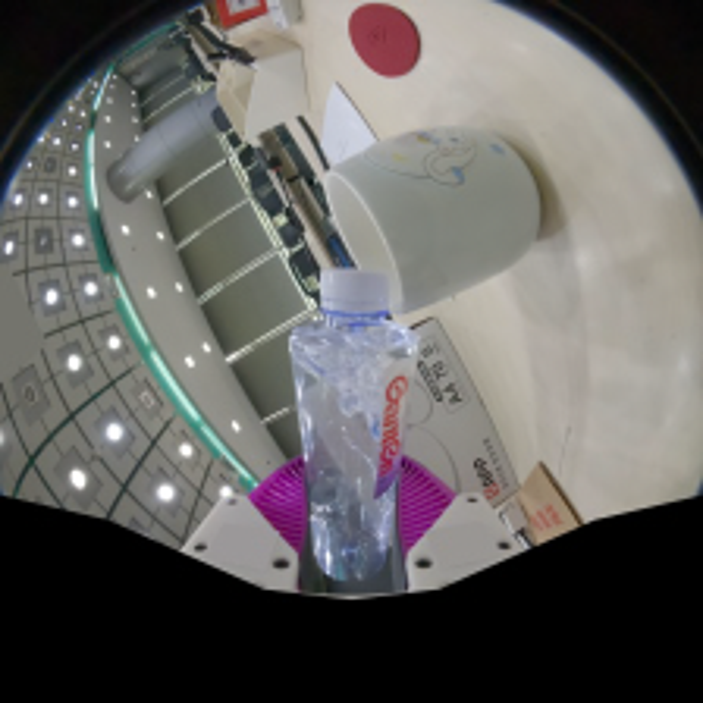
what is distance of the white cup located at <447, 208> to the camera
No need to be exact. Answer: ~0.09 m
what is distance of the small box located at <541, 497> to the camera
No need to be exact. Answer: ~0.25 m
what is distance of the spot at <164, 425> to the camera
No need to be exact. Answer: ~2.45 m
